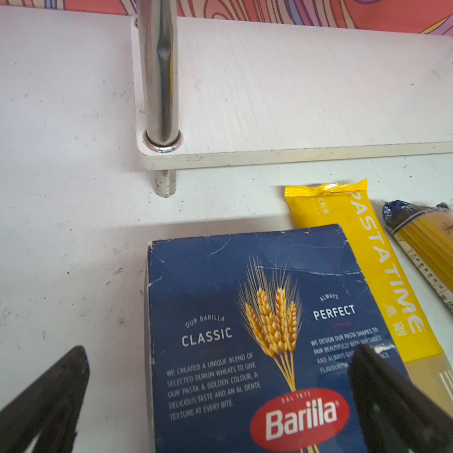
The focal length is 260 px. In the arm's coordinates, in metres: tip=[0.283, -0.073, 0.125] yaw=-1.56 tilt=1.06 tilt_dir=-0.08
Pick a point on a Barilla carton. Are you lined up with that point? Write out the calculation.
Barilla carton: pixel (245, 308)
Going straight down, the gripper lands at: (200, 375)
Offset right in the image ~ 0.025 m
Offset up in the image ~ 0.032 m
Image right, in the arm's axes = (cos(yaw), sin(yaw)) = (cos(-1.56), sin(-1.56)) = (0.011, -1.000)
Image up, in the arm's axes = (-sin(yaw), cos(yaw)) = (1.000, 0.011)
Move = offset right * image right + offset up * image up = 0.025 * (0.011, -1.000) + 0.032 * (1.000, 0.011) = (0.032, -0.025) m
Goal = tip + move = (0.283, -0.073) + (0.032, -0.025) = (0.315, -0.098) m
Length of the move = sqrt(0.032**2 + (-0.025)**2) = 0.041 m
Lined up (within 0.02 m)? 0.041 >= 0.02, so no
